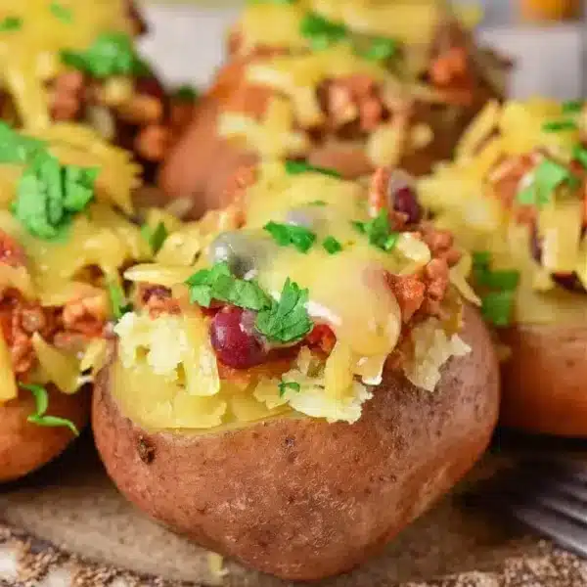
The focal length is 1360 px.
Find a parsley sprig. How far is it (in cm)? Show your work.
Position in the image: (52, 196)
Endpoints: (24, 227), (77, 166)
Apparent span = √((77 - 24)² + (227 - 166)²) = 81 px
Physical span ≈ 1.5 cm
Depth = focal length × physical span / apparent span = 1360 × 1.5 / 81 = 25.2 cm
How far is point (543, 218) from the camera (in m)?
0.260
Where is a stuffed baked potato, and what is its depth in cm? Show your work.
Position in the image: (297, 375)
Endpoints: (177, 530), (418, 207)
Apparent span = √((418 - 177)² + (530 - 207)²) = 403 px
Physical span ≈ 6.8 cm
Depth = focal length × physical span / apparent span = 1360 × 6.8 / 403 = 22.9 cm
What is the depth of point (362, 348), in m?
0.221
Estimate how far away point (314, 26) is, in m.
0.326
